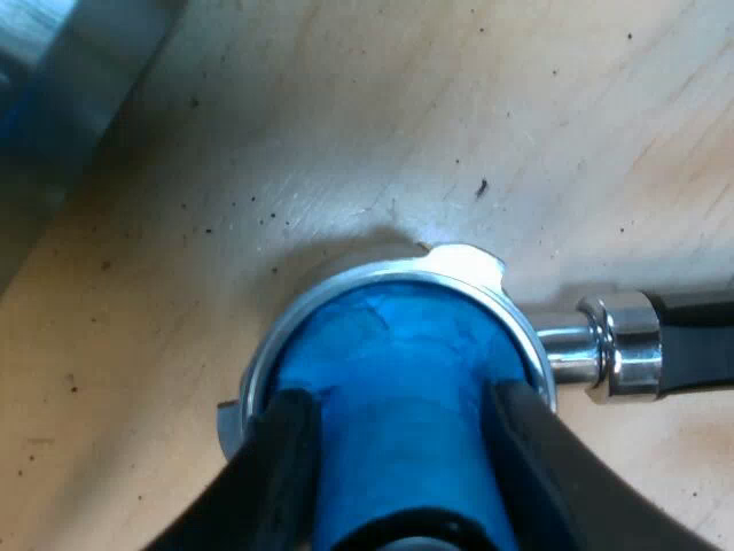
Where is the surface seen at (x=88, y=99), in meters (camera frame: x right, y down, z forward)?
(-0.054, -0.036, 0.131)

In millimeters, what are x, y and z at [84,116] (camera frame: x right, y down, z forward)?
(-55, -33, 131)

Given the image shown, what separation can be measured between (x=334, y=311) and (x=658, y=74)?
9.0 cm

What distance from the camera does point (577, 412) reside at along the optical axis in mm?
161

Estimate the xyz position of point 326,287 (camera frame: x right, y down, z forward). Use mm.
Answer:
(-8, -1, 114)

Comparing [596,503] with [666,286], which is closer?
[596,503]

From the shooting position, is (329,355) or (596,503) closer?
(596,503)

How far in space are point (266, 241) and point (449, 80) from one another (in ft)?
0.162

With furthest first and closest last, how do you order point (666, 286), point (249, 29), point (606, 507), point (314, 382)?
point (666, 286)
point (249, 29)
point (314, 382)
point (606, 507)

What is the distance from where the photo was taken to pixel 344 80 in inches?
5.45

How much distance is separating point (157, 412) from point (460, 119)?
8.7cm

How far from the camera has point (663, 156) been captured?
0.152 meters

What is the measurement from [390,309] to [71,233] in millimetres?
67

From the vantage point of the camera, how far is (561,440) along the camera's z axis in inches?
3.82

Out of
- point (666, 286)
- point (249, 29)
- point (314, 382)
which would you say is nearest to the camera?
point (314, 382)

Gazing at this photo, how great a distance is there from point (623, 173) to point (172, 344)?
102 millimetres

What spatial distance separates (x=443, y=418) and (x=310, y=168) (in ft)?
0.217

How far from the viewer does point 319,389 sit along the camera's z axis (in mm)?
106

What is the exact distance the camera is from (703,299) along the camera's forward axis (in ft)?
0.450

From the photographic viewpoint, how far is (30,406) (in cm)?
14.1

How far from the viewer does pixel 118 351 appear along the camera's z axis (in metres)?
0.142

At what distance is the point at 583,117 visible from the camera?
0.484ft

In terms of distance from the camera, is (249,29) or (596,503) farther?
(249,29)
